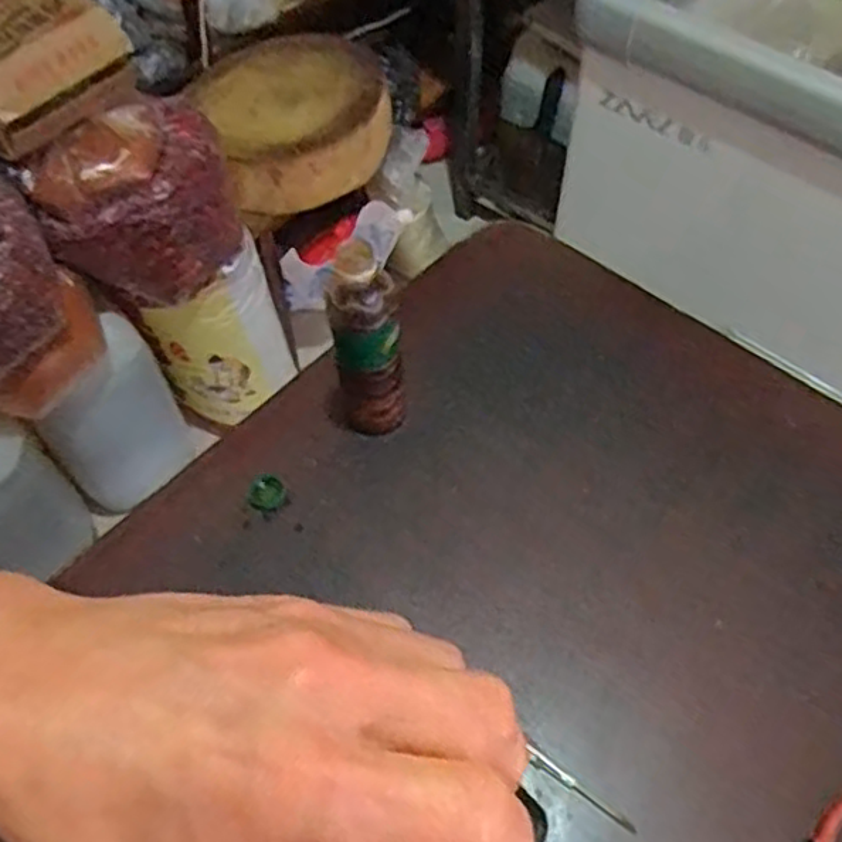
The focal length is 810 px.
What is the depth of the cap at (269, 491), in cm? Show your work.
Endpoints: (248, 494), (287, 494)
Actual size ≈ 3.6 cm
Size in pixels = 287 − 248 = 39 px
Depth = focal length × actual size / size in pixels = 810 × 3.6 / 39 = 74.8 cm
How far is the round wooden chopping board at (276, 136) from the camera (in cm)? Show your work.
Endpoints: (223, 155), (385, 77)
Actual size ≈ 32.8 cm
Size in pixels = √((385 − 223)² + (155 − 77)²) = 180 px
Depth = focal length × actual size / size in pixels = 810 × 32.8 / 180 = 147.6 cm
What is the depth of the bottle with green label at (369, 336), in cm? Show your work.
Endpoints: (355, 237), (375, 435)
Actual size ≈ 16.9 cm
Size in pixels = √((375 − 355)² + (435 − 237)²) = 199 px
Depth = focal length × actual size / size in pixels = 810 × 16.9 / 199 = 68.8 cm
